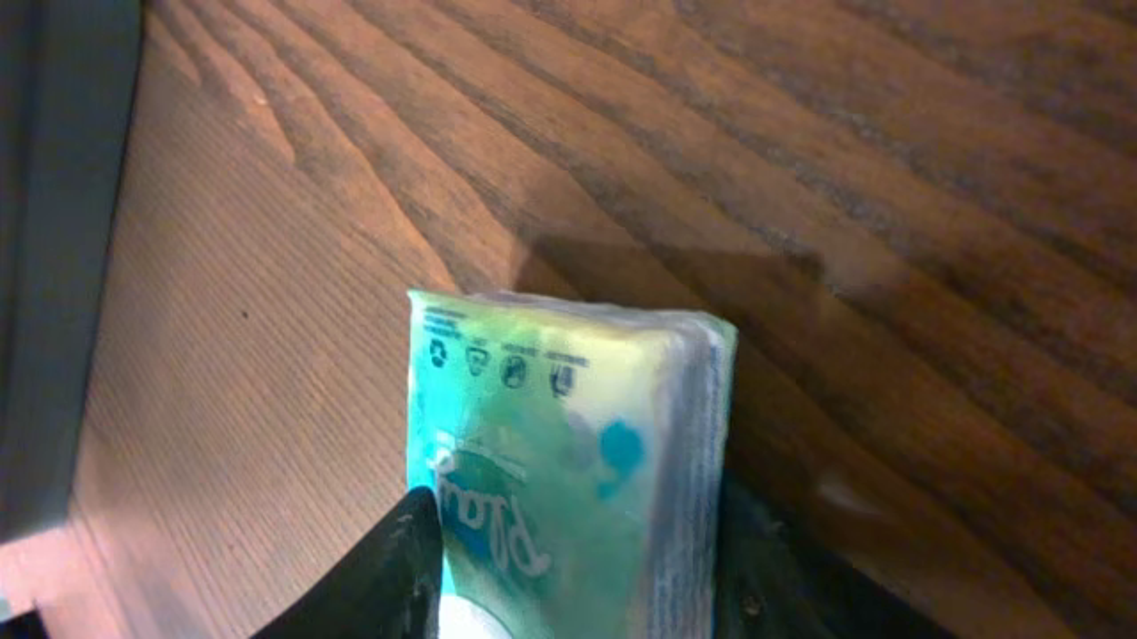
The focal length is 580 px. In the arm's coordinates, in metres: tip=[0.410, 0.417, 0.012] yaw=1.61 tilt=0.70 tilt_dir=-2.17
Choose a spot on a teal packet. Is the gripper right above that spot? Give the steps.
Teal packet: pixel (571, 391)
Where the gripper would land: (562, 527)
Gap right in the image ≈ 0.012 m
Gap up in the image ≈ 0.026 m
Image right, in the arm's axes = (cos(yaw), sin(yaw)) = (cos(1.61), sin(1.61)) = (-0.039, 0.999)
Image up, in the arm's axes = (-sin(yaw), cos(yaw)) = (-0.999, -0.039)
Move = gap right * image right + gap up * image up = 0.012 * (-0.039, 0.999) + 0.026 * (-0.999, -0.039) = (-0.026, 0.011) m
Goal = tip + move = (0.410, 0.417) + (-0.026, 0.011) = (0.384, 0.428) m
Distance to move = sqrt((-0.026)^2 + 0.011^2) = 0.028 m
Lined up (within 0.02 m)? 0.028 >= 0.02, so no
